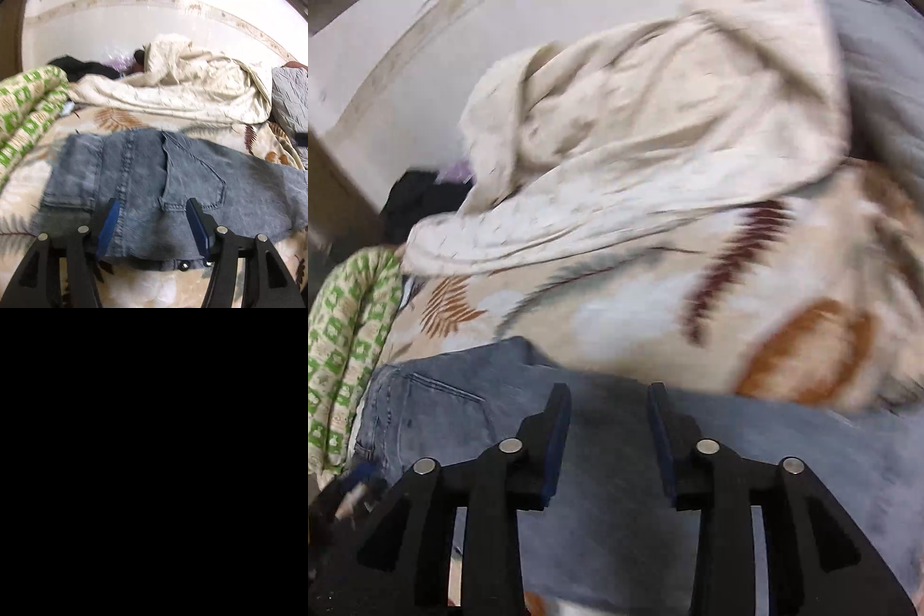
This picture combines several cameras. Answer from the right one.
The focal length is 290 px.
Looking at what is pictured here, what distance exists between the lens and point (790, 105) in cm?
26.7

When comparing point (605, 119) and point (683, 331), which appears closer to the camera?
point (683, 331)

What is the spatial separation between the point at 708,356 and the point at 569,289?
0.588ft

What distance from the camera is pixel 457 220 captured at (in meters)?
0.46

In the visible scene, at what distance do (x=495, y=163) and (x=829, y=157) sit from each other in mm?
488

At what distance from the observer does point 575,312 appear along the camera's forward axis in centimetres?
32.1

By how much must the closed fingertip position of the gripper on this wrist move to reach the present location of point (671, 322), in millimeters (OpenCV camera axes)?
(57, -26, 150)

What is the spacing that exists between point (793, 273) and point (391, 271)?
0.67 m

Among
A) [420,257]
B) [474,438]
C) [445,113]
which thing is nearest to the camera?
[474,438]

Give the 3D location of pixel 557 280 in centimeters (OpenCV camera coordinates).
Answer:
(-7.3, -3.4, 35.7)

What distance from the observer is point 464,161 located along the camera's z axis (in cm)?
53.8

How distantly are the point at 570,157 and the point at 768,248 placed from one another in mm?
321

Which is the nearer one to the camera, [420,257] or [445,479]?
[445,479]

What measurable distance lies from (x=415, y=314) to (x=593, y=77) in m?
0.50

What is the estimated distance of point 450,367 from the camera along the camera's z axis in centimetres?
25.9

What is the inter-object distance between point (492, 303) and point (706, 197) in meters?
0.31

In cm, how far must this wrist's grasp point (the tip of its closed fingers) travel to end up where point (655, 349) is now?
14.6

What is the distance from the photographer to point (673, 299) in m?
0.29

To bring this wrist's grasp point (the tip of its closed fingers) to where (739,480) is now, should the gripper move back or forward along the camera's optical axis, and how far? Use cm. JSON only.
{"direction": "back", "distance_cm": 7.1}

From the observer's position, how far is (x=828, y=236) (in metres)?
0.26

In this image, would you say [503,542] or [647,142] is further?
[647,142]

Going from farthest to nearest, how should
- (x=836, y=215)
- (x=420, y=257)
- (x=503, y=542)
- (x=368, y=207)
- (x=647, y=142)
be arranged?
(x=368, y=207), (x=420, y=257), (x=647, y=142), (x=836, y=215), (x=503, y=542)

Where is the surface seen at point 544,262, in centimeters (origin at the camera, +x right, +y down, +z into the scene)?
(-9.8, -6.3, 38.9)

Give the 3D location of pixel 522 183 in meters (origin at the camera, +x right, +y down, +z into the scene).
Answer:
(-0.161, -0.218, 0.454)

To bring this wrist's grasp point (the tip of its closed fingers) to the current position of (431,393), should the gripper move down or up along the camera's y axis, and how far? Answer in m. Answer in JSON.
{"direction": "down", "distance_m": 0.047}

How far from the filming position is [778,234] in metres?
0.29

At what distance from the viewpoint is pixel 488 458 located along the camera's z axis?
6.7 centimetres
